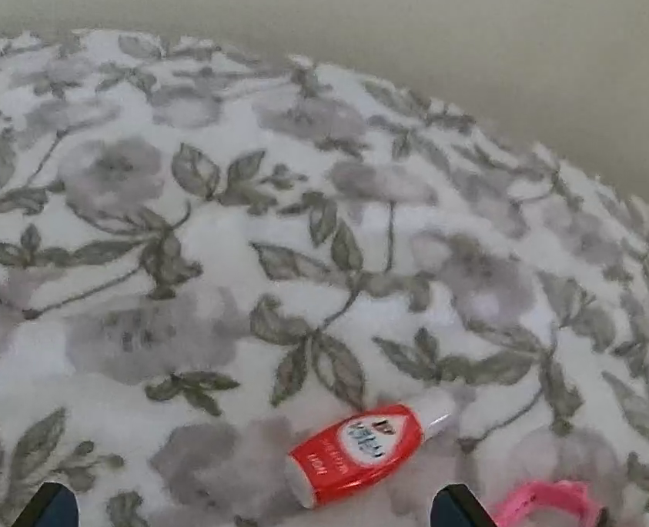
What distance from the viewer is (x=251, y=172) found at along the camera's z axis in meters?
0.274

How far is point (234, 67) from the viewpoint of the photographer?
0.355 m

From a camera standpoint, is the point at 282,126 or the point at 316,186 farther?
the point at 282,126

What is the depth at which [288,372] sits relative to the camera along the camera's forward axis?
19.7 cm

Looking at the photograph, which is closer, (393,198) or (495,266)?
(495,266)

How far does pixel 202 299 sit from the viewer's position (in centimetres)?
19.8

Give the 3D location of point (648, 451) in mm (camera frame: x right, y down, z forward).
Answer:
(196, 95, 215)

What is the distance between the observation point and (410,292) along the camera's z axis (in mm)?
237

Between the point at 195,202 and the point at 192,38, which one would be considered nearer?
the point at 195,202

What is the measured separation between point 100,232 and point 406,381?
6.64 inches

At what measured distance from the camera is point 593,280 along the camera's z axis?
0.288 metres

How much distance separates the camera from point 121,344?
17.9cm

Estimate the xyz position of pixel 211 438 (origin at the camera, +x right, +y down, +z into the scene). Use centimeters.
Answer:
(-4.4, 6.8, 17.1)

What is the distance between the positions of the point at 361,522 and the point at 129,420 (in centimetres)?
10.1

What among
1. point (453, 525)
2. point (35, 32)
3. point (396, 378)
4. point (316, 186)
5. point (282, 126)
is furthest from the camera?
point (35, 32)

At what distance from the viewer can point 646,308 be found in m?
0.289

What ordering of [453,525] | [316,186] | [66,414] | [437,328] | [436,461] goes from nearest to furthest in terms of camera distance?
1. [453,525]
2. [66,414]
3. [436,461]
4. [437,328]
5. [316,186]

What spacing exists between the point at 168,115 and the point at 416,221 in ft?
0.573

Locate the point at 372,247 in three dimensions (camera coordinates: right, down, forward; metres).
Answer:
(0.025, -0.009, 0.253)

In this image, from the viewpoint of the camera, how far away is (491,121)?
0.385 metres

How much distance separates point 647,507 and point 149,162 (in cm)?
34.9

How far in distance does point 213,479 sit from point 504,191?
27.0 cm

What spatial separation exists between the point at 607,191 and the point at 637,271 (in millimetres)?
93
